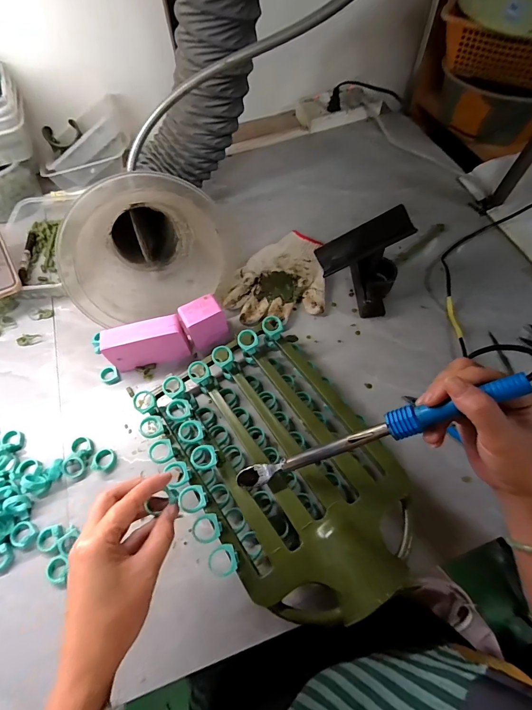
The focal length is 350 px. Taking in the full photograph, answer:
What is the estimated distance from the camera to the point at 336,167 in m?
0.76

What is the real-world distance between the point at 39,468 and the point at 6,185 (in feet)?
1.75

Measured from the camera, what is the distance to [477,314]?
533 mm

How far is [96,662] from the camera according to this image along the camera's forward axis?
0.771 ft

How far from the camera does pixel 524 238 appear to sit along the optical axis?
59.3cm

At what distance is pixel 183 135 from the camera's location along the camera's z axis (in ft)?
1.82

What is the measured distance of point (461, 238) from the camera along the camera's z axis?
62.3 centimetres

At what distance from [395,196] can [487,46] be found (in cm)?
29.8

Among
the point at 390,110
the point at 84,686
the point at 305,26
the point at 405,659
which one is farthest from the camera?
the point at 390,110

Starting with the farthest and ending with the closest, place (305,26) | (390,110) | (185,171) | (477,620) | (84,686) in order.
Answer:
(390,110) → (185,171) → (477,620) → (305,26) → (84,686)

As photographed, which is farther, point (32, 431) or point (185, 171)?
point (185, 171)

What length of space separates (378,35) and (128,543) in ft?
3.64

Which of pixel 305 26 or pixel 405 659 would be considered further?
pixel 305 26

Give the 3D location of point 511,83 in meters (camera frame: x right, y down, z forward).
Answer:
(0.453, -0.501, 0.650)

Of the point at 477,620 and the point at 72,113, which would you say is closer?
the point at 477,620

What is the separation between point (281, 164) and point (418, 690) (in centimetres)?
84.3

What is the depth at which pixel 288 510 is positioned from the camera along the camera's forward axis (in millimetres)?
372

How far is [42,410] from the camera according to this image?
1.647ft

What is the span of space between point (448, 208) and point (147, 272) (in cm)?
55.7

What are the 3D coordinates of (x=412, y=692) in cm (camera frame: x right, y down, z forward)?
(11.1, 25.7, 26.7)

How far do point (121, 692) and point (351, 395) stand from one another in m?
0.41

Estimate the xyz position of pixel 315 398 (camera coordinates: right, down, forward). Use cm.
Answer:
(6.7, 5.9, 47.5)

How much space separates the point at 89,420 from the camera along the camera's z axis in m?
0.49
